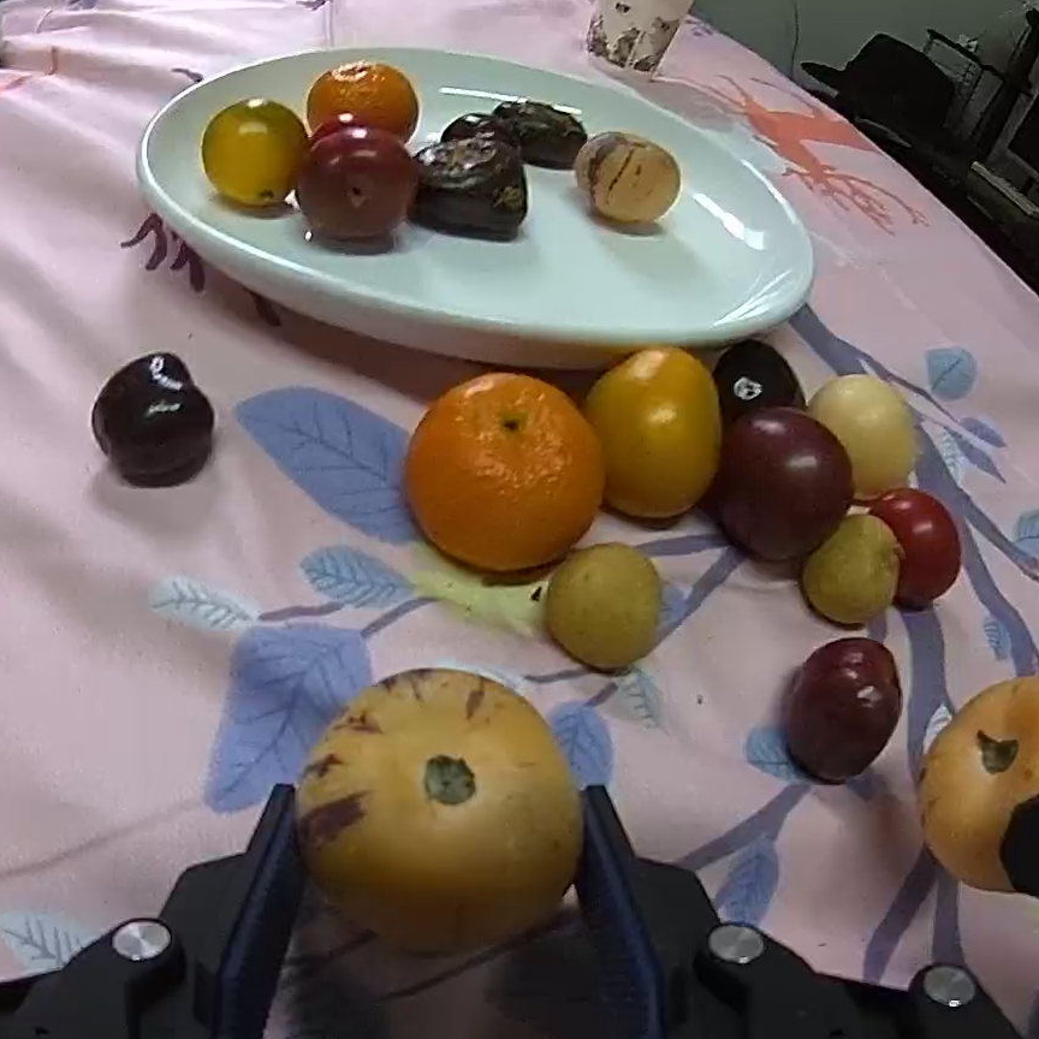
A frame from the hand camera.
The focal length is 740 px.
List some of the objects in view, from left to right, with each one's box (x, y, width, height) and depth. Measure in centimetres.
dark dried fruit: [91, 352, 123, 134]; 16.1 cm
white oval plate: [137, 47, 677, 321]; 25.2 cm
yellow tomato: [201, 99, 107, 108]; 20.9 cm
red cherry tomato: [295, 125, 122, 116]; 20.1 cm
dark dried fruit: [411, 133, 117, 106]; 22.2 cm
dark dried fruit: [489, 101, 98, 69]; 26.9 cm
yellow tomato: [584, 348, 139, 173]; 16.3 cm
red cherry tomato: [868, 488, 93, 119]; 17.1 cm

